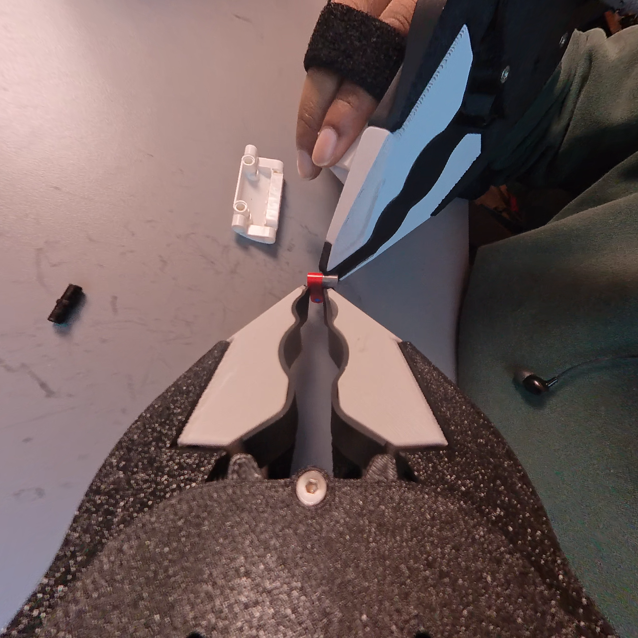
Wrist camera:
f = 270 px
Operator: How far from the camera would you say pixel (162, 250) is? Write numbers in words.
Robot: One hundred thirty-two millimetres
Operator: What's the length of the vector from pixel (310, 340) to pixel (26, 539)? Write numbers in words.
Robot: One hundred thirty-three millimetres
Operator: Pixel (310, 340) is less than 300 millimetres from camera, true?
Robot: Yes
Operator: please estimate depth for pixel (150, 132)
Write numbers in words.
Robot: One hundred forty-two millimetres
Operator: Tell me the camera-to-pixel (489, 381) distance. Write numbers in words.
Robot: Two hundred six millimetres
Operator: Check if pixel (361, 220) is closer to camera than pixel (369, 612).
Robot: No
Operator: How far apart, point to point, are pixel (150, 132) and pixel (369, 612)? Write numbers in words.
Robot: Two hundred millimetres
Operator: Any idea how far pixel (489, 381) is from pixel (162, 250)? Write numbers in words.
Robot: Two hundred thirty-six millimetres
